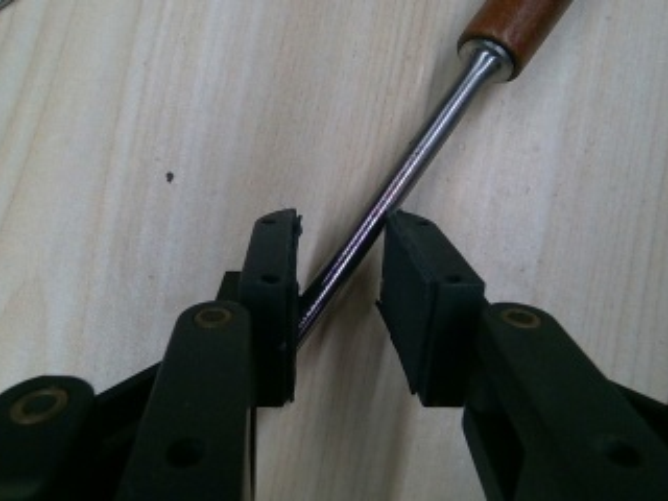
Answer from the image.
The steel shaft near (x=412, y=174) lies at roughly 4.1 inches from the camera.
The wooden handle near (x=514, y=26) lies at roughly 4.4 inches from the camera.
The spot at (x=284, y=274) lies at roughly 3.2 inches from the camera.
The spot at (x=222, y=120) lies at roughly 5.0 inches from the camera.
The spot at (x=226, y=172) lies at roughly 4.9 inches from the camera.
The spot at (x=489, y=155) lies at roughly 4.9 inches from the camera.
